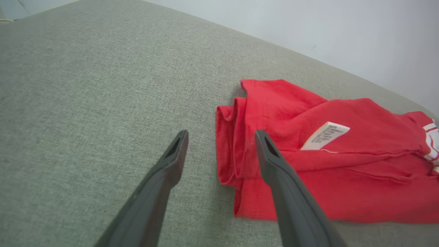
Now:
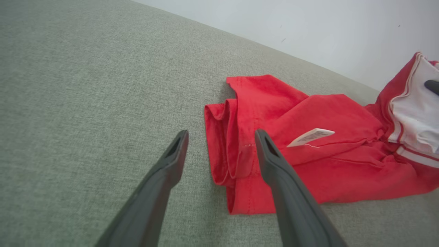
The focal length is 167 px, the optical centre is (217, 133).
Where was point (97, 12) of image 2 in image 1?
[150, 21]
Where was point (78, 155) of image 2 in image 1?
[151, 153]
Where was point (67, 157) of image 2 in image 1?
[142, 154]
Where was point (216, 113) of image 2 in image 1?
moved
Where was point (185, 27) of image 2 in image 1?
[226, 35]
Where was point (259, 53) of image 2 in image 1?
[296, 60]
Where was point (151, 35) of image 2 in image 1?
[199, 43]
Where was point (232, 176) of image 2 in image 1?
moved
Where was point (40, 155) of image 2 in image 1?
[120, 151]
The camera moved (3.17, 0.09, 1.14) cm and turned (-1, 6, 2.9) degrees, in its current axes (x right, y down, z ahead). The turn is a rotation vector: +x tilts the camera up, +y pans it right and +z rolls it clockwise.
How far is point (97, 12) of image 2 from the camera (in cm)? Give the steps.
Same point in image 1: (150, 21)
Lens distortion: too large to triangulate
Estimated depth ≈ 22.0 cm
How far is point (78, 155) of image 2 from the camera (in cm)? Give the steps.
Same point in image 1: (151, 153)
Lens distortion: small
With the camera's turn undone = (151, 153) rotated by (1, -6, -2.9) degrees = (131, 155)
Parallax in x = 131 - 78 = 53 px
Pixels from centre = 131 - 217 = -86 px
Depth = (focal length * move right - pixels from centre * move ahead) / parallax = (167 * 3.17 - (-86) * 1.14) / 53 = (529.39 - (-98.04)) / 53 = 627.43 / 53 = 11.8 cm
